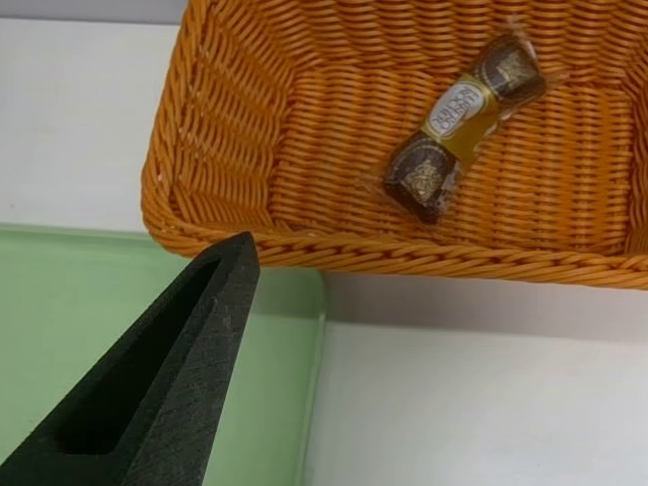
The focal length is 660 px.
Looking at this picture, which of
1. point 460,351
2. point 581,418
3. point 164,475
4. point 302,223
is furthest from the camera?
point 302,223

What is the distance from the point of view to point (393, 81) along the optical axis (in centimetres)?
44.1

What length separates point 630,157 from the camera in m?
0.382

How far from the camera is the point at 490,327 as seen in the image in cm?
38.0

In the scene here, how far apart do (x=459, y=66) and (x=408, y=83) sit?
0.035 m

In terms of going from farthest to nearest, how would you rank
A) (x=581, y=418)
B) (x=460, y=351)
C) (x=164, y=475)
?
(x=460, y=351) > (x=581, y=418) > (x=164, y=475)

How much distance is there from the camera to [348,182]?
421 mm

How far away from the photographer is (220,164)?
39.8 centimetres

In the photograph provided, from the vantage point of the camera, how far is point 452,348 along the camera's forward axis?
38.1 centimetres

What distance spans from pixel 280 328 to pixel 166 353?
314 mm

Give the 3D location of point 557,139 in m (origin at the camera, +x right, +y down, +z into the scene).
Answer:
(0.146, -0.066, 0.399)

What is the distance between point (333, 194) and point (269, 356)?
0.106 m

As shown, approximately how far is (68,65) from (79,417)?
478 mm

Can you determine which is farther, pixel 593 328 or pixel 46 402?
pixel 46 402

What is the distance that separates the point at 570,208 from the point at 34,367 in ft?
1.107

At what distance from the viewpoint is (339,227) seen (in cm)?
41.0

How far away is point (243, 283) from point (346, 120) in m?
0.335

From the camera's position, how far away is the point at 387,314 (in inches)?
15.67

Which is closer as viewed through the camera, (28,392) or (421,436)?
(421,436)

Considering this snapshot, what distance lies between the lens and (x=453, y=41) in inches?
16.32

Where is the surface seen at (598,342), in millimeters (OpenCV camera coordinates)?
(160, 58, 362)

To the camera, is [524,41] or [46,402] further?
[46,402]

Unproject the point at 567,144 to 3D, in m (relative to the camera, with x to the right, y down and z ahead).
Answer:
(0.151, -0.062, 0.396)
